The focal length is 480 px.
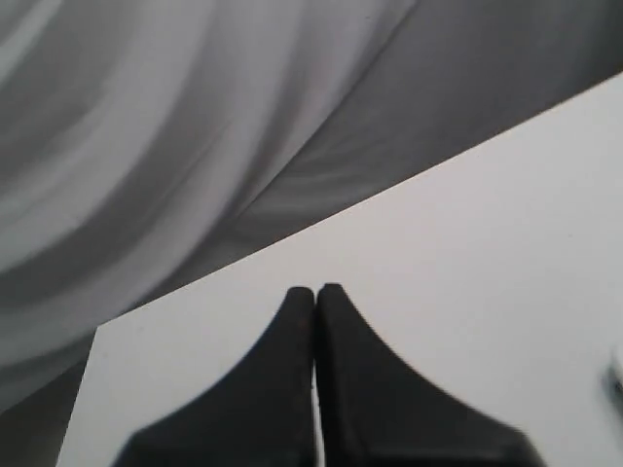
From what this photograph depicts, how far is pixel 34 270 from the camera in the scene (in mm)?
1074

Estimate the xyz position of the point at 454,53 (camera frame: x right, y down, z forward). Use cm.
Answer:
(33.3, -36.7, 111.2)

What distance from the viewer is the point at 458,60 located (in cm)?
112.7

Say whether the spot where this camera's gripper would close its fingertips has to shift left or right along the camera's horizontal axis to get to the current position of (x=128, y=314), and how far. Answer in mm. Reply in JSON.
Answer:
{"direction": "left", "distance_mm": 298}

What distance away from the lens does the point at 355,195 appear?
4.188 ft

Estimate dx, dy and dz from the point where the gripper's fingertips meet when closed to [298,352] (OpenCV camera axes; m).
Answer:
(-0.004, -0.007, -0.036)

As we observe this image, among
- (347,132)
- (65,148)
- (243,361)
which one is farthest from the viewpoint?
(347,132)

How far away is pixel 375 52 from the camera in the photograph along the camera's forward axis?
1.05 metres

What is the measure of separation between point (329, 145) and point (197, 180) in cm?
32.5

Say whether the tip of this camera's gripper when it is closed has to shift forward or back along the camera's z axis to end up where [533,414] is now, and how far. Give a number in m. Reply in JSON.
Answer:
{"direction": "forward", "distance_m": 0.306}

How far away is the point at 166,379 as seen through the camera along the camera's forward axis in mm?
650

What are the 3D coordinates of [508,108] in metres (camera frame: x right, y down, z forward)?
(0.510, -0.265, 1.237)

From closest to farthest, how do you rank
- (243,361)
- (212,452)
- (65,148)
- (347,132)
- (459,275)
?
(212,452) → (243,361) → (459,275) → (65,148) → (347,132)

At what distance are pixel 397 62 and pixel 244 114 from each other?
0.36 metres

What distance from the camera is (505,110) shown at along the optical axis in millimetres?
1240

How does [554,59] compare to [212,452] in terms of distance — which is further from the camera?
[554,59]

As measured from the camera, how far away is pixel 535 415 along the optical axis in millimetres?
424

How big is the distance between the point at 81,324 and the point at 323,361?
1245mm

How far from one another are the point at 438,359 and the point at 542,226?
0.654ft

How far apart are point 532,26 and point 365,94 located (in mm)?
421

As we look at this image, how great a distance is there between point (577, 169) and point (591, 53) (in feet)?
2.65

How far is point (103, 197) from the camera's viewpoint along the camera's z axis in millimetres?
1030

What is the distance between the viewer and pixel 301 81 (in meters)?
1.03

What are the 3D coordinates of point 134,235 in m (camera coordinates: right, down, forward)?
(-0.403, 0.055, 1.110)

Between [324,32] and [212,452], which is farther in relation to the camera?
[324,32]

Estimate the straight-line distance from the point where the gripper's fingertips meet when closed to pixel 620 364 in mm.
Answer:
378

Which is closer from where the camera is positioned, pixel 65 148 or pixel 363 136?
pixel 65 148
